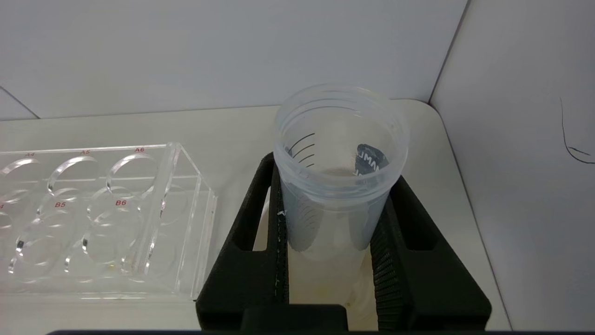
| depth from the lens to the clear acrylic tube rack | 16.6 centimetres |
